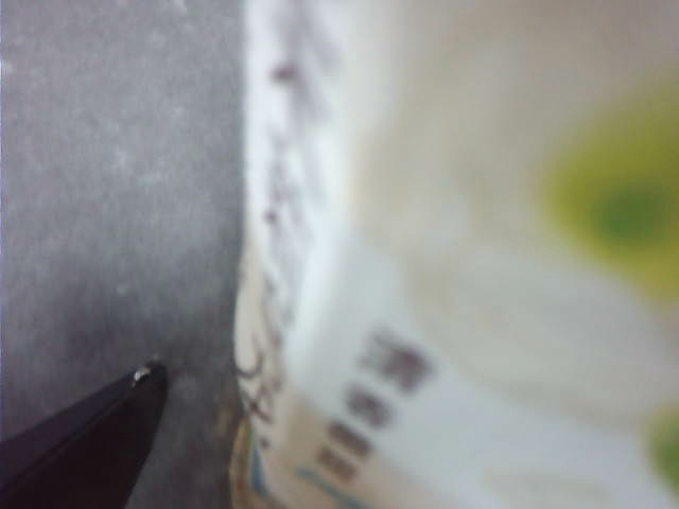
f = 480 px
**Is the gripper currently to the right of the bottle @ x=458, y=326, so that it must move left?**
no

